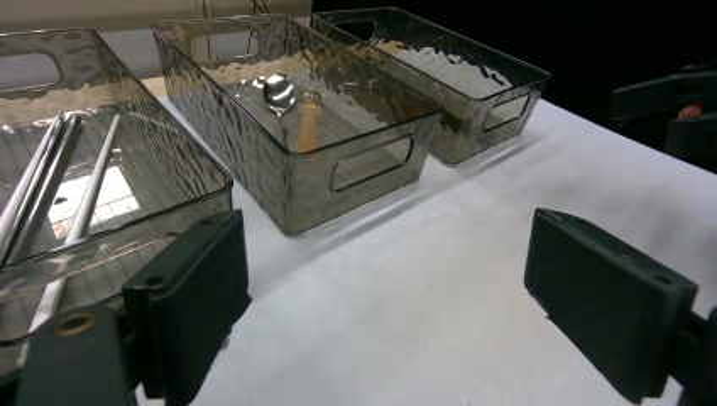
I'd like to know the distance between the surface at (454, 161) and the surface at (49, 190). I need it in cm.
34.8 centimeters
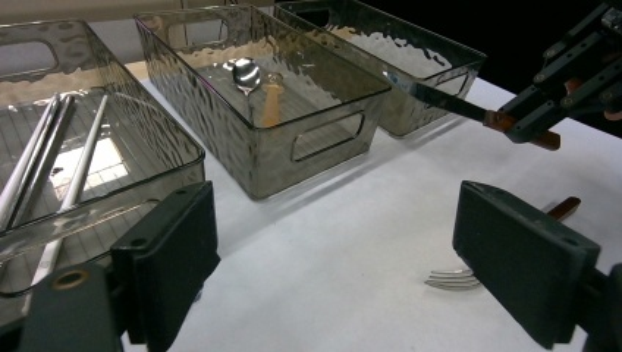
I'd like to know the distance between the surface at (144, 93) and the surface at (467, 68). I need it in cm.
35.0 centimeters
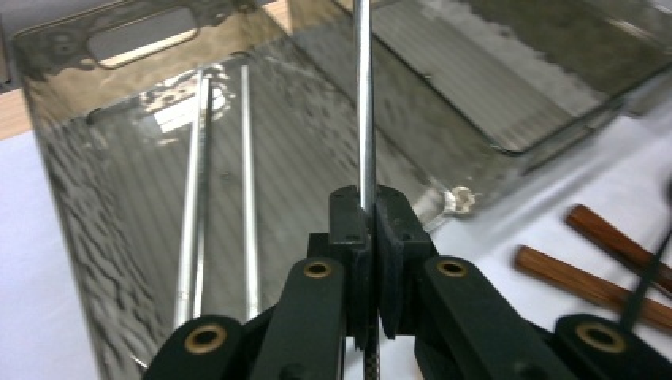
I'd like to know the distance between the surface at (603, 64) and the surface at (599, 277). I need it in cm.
15.5 centimeters
